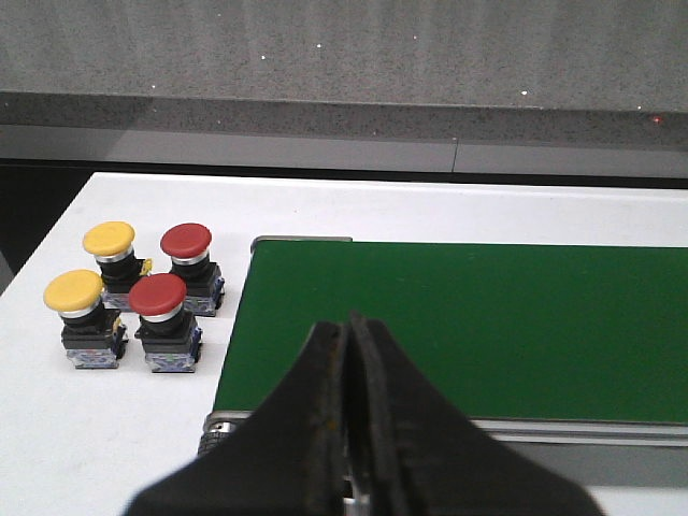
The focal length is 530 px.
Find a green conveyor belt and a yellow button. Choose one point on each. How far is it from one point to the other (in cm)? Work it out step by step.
Green conveyor belt: pixel (527, 332), depth ≈ 34.3 cm
Yellow button: pixel (72, 290), depth ≈ 36.4 cm
Offset across the image ≈ 30.5 cm
Depth offset = 36.4 − 34.3 = 2.1 cm
Total distance = √(offset across the image² + depth offset²) = √(30.5² + 2.1²) = 30.6 cm
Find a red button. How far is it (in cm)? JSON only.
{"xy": [156, 295], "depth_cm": 36.1}
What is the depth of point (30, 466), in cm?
34.5
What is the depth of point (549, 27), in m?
0.706
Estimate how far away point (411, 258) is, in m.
0.398
